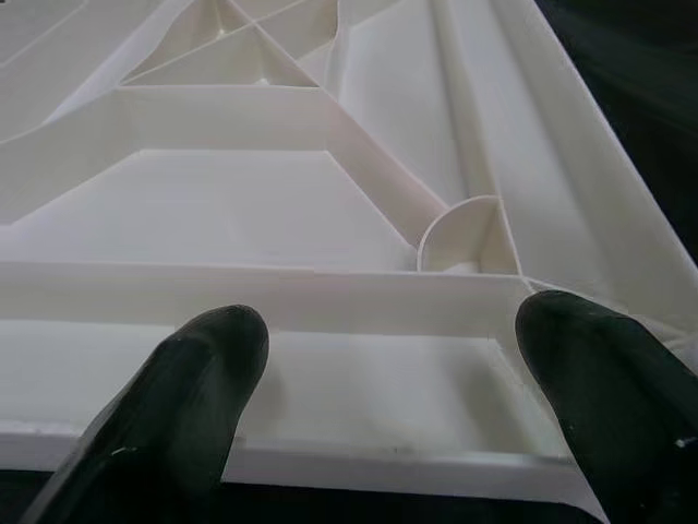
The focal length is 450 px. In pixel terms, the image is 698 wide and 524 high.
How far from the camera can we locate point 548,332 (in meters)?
0.089

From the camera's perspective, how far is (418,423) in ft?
0.385

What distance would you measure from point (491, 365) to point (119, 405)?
0.327 ft

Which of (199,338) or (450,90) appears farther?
(450,90)

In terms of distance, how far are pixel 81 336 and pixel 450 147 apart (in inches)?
6.35

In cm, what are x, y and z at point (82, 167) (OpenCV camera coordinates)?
(-11.6, -4.0, 18.5)

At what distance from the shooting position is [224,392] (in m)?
0.079

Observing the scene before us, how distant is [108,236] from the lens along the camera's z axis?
0.166 metres

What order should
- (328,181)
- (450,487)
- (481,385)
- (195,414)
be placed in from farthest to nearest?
(328,181), (481,385), (450,487), (195,414)

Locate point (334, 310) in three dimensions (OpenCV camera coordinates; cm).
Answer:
(-0.6, 1.4, 13.0)

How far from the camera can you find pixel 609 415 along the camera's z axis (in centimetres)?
7.0

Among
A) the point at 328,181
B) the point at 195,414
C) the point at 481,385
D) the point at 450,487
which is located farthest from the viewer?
the point at 328,181

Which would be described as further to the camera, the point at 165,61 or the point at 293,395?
the point at 165,61

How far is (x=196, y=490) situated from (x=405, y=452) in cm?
4.1

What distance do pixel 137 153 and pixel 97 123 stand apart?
0.019 m

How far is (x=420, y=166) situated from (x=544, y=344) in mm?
118

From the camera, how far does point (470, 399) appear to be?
122 mm

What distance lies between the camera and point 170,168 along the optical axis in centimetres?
19.0

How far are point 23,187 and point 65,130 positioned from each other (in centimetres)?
2.9

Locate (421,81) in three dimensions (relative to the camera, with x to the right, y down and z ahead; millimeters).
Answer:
(35, -96, 233)

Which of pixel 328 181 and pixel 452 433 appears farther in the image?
pixel 328 181

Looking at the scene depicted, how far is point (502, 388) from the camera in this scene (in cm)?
12.4

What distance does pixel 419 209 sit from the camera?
5.94 inches
